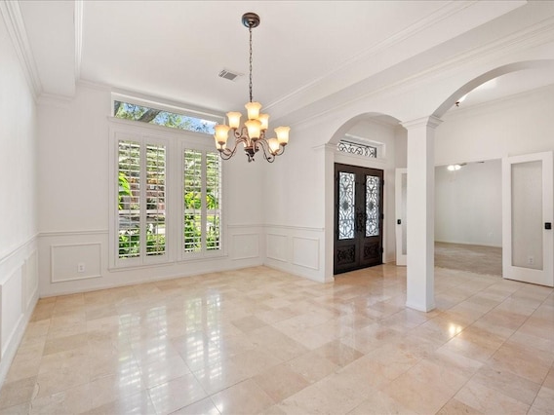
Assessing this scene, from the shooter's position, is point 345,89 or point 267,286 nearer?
point 345,89

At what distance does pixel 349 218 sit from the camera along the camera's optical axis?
19.0ft

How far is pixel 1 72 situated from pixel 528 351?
5119mm

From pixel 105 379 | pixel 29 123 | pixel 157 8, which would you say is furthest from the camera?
pixel 29 123

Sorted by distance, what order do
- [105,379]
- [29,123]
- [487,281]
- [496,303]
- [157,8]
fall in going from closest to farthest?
[105,379] → [157,8] → [29,123] → [496,303] → [487,281]

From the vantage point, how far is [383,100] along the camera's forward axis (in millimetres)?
3861

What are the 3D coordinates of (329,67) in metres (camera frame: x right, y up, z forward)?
(0.71, 1.94, 3.76)

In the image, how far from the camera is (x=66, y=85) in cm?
359

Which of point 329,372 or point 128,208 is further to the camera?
point 128,208

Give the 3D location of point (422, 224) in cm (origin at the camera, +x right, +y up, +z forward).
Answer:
(185, -22, 351)

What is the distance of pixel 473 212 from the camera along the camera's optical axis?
9.71 meters

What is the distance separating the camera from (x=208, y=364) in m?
2.26

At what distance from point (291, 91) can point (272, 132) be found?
1.53 m

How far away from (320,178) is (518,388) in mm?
3537

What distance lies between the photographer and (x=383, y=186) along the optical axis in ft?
21.5

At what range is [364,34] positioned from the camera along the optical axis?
307cm

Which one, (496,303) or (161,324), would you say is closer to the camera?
(161,324)

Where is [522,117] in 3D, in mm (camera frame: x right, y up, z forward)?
(4432, 1635, 5059)

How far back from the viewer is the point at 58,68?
3.19 m

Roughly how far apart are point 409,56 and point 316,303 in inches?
127

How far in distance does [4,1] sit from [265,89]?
10.2 ft

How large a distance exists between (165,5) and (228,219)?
3770 mm

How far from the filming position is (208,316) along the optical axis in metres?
3.27
